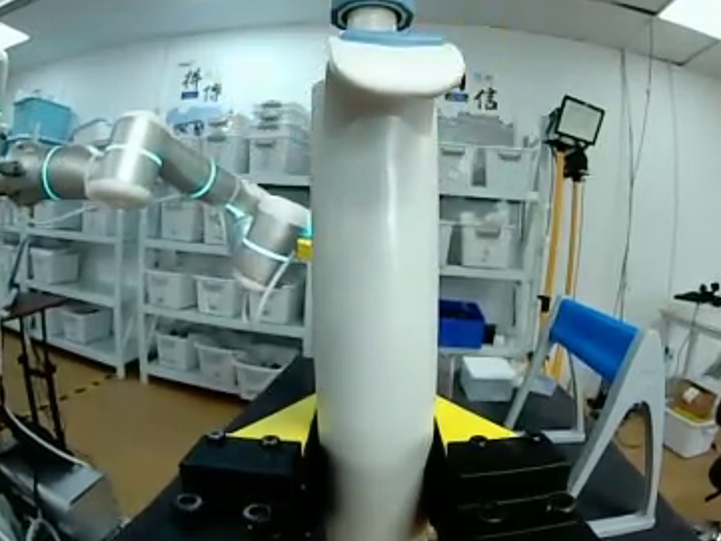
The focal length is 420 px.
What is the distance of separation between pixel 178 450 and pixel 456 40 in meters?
3.023

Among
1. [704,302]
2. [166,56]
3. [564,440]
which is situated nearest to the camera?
[564,440]

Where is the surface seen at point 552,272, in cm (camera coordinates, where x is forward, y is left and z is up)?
(195.8, -95.7, -1.8)

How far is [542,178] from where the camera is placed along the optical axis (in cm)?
209.9

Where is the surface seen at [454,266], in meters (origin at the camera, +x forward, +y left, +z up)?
(2.135, -0.482, 0.019)

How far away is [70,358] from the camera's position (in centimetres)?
263.2

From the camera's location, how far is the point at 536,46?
2.490 metres

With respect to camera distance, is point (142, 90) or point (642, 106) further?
point (142, 90)

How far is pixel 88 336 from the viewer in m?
2.666

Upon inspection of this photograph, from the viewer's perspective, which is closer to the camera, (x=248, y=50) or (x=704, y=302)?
(x=704, y=302)

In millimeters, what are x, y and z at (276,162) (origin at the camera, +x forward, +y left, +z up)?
(2274, 473, 599)

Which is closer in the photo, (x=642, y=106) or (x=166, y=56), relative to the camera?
(x=642, y=106)

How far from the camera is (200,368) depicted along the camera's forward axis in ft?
8.030

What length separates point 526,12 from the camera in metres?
2.239

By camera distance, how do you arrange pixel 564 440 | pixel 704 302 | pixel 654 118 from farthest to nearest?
pixel 654 118 > pixel 704 302 > pixel 564 440

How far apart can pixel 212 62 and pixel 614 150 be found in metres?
3.039

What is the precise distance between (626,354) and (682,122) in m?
3.166

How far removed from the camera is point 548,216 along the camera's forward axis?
200.4cm

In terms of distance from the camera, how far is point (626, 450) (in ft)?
6.201

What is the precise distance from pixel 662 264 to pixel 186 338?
10.863 ft

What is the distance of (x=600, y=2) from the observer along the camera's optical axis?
6.216 feet

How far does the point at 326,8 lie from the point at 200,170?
2279 millimetres

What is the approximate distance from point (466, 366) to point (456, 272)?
1248 mm
